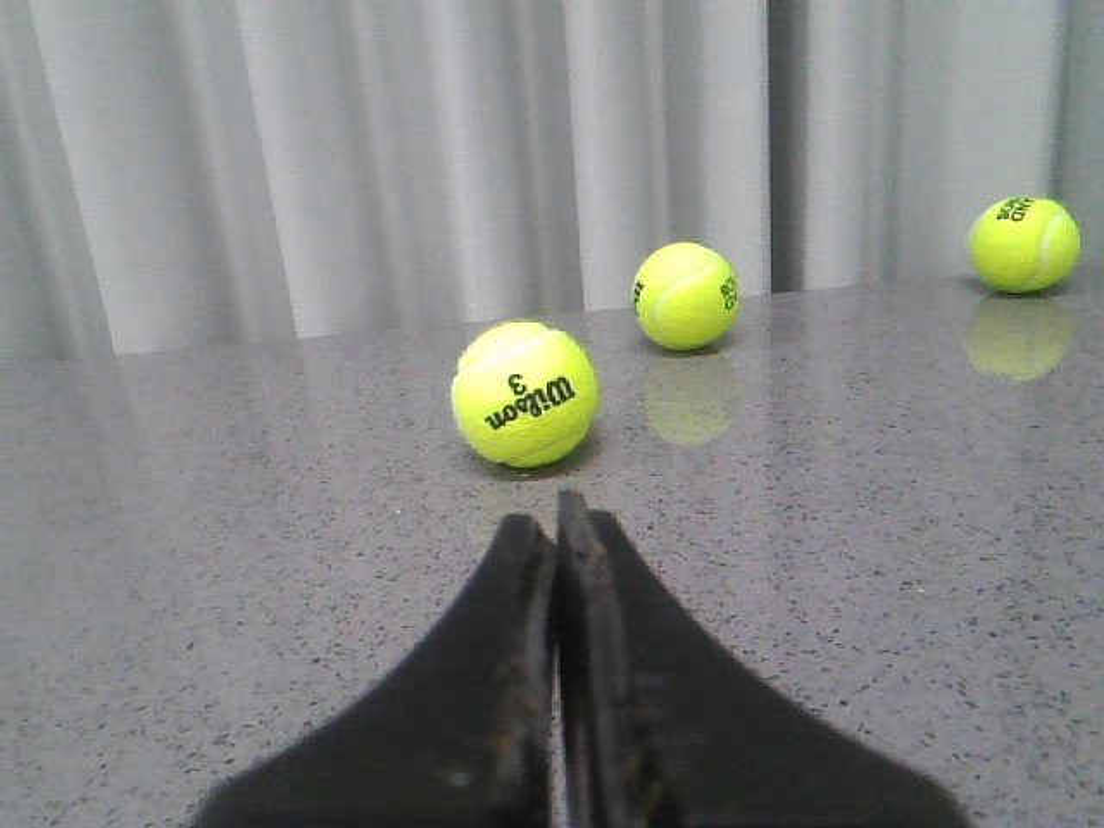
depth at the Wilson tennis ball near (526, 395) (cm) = 36.5
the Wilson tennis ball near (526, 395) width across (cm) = 6.7
